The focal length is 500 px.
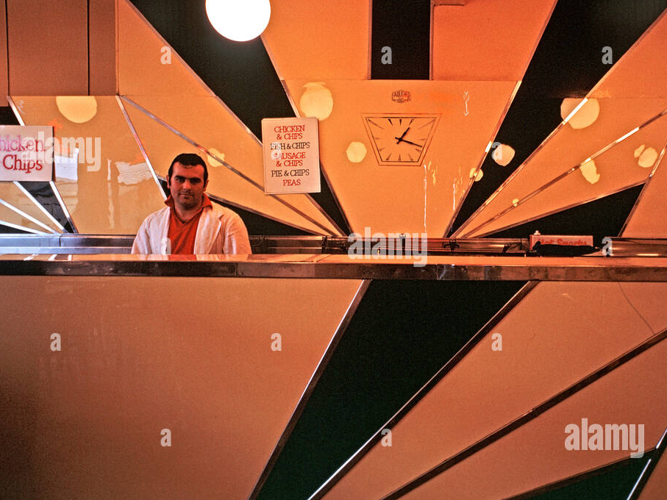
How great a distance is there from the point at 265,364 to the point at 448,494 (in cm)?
54

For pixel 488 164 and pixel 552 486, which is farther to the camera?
pixel 488 164

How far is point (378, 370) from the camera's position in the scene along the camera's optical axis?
1.18 m

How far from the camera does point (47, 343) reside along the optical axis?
127 centimetres

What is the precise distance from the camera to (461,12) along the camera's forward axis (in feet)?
10.1

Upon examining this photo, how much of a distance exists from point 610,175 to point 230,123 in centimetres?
236

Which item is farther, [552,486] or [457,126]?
[457,126]

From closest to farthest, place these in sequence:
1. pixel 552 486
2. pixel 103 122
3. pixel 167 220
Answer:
1. pixel 552 486
2. pixel 167 220
3. pixel 103 122

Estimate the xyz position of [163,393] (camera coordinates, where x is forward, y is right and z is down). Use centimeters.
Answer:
(124, -40, 35)

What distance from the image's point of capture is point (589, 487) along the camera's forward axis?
1.11 metres

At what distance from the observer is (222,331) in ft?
4.04

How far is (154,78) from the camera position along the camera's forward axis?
3271 mm

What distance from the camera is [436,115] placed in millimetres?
3058

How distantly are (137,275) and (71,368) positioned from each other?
276 mm

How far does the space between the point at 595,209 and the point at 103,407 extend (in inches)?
113

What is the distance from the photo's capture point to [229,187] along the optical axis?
10.7 ft

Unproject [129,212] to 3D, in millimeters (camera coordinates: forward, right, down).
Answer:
(3304, -1248, -226)

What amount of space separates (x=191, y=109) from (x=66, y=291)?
7.23 ft

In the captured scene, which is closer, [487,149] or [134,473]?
[134,473]

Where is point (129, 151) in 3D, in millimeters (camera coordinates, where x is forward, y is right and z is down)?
(3282, -1230, -596)

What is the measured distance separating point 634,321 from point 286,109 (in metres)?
2.52

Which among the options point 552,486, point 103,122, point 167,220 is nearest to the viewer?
point 552,486

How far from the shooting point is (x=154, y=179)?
3.28m
